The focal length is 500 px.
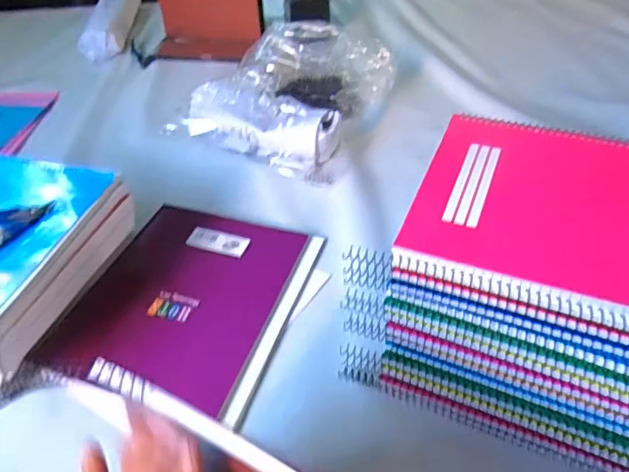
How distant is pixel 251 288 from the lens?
534 mm

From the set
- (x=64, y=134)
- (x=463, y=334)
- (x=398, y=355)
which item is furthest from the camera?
(x=64, y=134)

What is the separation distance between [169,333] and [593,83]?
0.849 m

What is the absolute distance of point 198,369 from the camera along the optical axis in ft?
1.516

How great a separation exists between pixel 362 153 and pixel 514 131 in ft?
0.872

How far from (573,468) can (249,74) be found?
58.0cm

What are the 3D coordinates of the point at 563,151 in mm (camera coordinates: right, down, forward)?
(222, -75, 445)

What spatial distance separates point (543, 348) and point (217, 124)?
51.7 cm

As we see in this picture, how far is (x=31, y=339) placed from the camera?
428 mm

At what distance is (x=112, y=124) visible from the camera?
796mm

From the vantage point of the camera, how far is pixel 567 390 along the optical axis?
0.357 meters

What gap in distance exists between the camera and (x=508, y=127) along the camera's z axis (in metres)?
0.467

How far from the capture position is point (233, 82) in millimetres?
711

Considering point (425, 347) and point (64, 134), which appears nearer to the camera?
point (425, 347)

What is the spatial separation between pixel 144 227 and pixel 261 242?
5.74 inches

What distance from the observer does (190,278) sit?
1.792 ft

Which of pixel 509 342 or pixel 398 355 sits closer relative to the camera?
pixel 509 342

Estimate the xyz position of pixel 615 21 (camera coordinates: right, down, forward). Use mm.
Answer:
(611, -436, 1010)

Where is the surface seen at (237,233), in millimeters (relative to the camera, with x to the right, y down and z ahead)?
(-92, -3, 592)

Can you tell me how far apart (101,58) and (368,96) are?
0.528 meters

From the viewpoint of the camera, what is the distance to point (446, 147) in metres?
0.450

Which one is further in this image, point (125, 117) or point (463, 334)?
point (125, 117)

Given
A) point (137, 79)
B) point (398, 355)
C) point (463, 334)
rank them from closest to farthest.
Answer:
point (463, 334)
point (398, 355)
point (137, 79)
